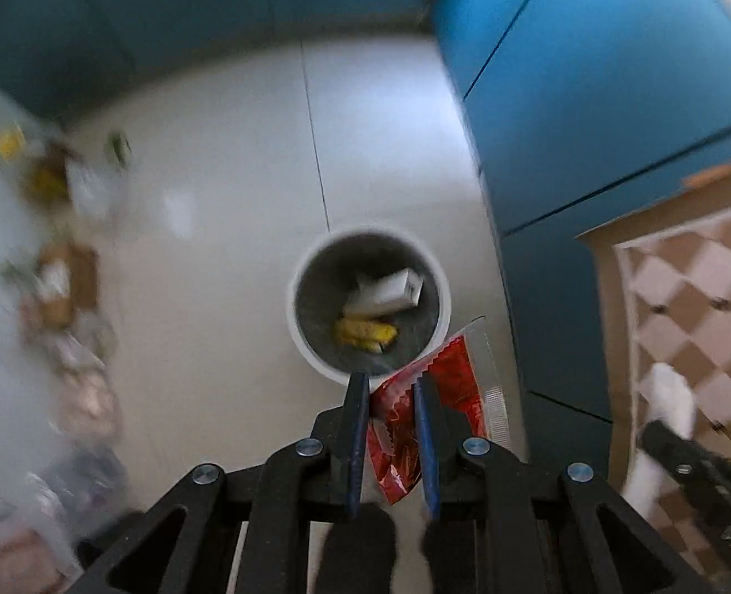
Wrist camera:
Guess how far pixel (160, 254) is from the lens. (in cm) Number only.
71.9
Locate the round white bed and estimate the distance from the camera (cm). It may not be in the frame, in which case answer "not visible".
not visible
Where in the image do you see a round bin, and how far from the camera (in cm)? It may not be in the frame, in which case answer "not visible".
(369, 304), 61.1 cm
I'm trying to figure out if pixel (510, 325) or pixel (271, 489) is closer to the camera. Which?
pixel (271, 489)
